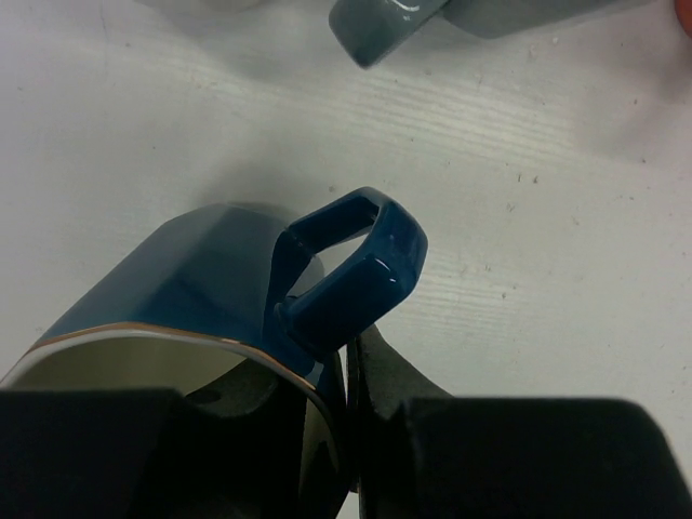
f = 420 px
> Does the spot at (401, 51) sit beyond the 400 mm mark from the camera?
No.
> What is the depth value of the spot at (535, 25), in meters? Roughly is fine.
0.18
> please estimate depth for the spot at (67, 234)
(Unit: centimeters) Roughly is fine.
19
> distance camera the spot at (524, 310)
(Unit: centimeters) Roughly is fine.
22
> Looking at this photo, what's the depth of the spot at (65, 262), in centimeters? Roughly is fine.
19
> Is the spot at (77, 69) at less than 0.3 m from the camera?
Yes.
